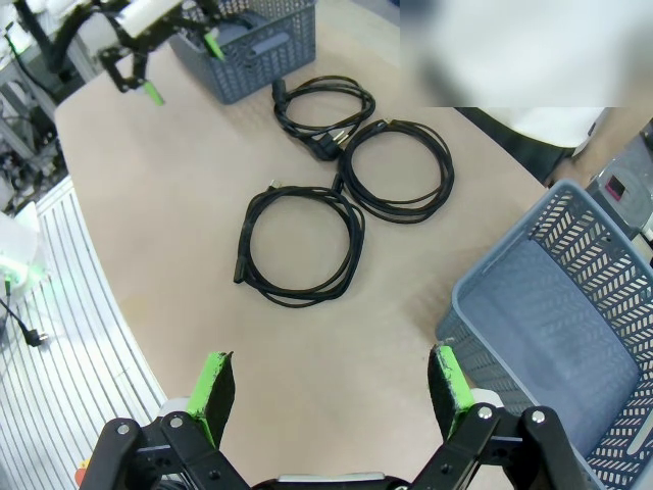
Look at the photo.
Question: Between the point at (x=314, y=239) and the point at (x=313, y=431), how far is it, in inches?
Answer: 9.4 inches

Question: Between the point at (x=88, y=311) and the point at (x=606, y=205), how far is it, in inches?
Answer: 60.1 inches

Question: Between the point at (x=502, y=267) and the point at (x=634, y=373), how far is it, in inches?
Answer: 10.3 inches

